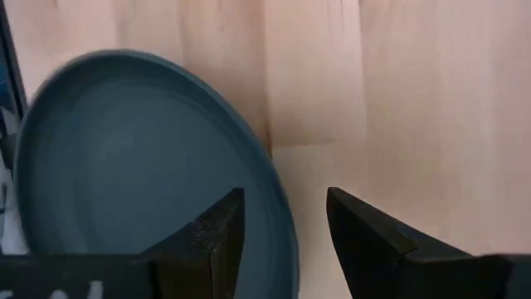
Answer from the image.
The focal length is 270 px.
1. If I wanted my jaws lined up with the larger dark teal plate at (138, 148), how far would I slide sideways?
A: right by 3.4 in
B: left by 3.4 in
B
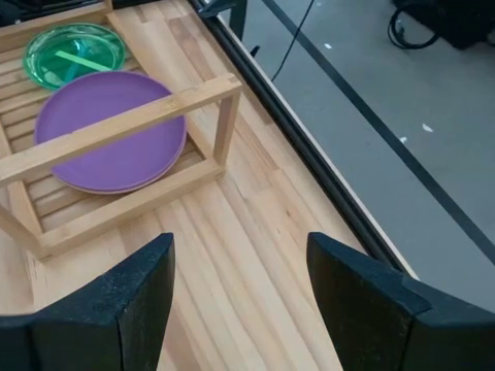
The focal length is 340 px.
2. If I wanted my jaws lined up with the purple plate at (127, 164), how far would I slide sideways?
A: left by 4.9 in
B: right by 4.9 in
A
